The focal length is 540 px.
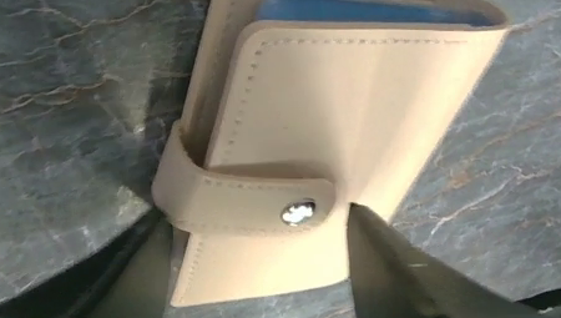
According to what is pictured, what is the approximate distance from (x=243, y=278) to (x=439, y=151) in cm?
8.3

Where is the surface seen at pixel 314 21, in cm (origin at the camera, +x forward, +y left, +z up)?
(11.1, -0.7, 2.8)

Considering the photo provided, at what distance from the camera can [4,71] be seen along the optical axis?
106 millimetres

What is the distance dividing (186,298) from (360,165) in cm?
6.8

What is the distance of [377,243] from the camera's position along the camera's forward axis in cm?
11.5

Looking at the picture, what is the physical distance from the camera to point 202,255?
0.483ft

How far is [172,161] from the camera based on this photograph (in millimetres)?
125

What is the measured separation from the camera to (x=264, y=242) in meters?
0.15

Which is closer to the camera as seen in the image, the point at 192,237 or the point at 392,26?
the point at 392,26

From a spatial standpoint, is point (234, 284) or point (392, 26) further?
point (234, 284)

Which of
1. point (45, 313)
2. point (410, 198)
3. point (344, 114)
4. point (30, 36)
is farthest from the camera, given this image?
point (410, 198)

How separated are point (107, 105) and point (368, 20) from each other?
6.1 cm

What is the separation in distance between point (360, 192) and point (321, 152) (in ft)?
0.09

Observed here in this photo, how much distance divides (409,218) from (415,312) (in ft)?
0.45

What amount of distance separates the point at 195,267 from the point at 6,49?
0.251 feet

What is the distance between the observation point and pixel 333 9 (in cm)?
11.4

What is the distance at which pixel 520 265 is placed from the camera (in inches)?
12.50

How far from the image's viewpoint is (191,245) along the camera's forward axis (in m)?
0.14

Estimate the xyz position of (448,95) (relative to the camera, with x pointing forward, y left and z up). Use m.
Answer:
(0.137, -0.042, 0.016)

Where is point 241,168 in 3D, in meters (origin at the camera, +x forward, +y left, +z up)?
(0.126, 0.009, -0.002)

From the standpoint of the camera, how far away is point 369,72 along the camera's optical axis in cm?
11.9

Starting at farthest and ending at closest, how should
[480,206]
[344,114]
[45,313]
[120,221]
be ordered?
1. [480,206]
2. [120,221]
3. [344,114]
4. [45,313]
